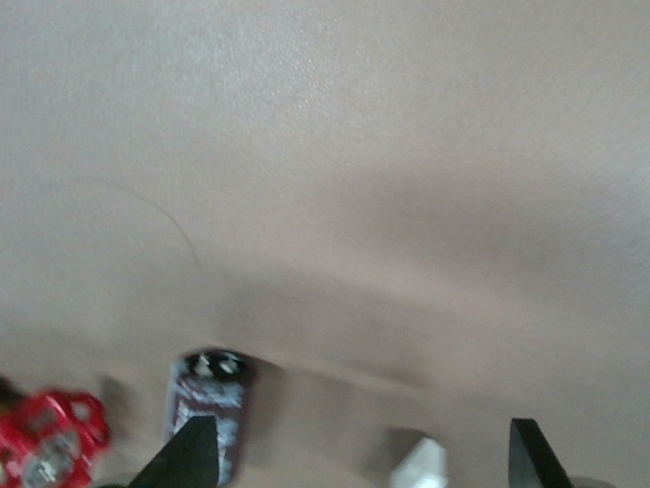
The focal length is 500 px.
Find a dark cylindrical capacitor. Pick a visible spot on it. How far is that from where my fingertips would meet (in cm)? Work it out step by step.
Where the fingertips would meet: at (363, 445), depth: about 16.4 cm
Dark cylindrical capacitor: at (213, 379), depth: about 17.4 cm
Forward = object depth - fingertip depth = 17.4 - 16.4 = 1.0 cm
Right of the fingertips: about -5.4 cm
Down from the fingertips: about -1.9 cm
Straight-line distance = sqrt(forward^2 + right^2 + down^2) = sqrt(1.0^2 + (-5.4)^2 + (-1.9)^2) = 5.8 cm
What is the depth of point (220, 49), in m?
0.172
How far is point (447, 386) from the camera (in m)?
0.194
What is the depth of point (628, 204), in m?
0.176
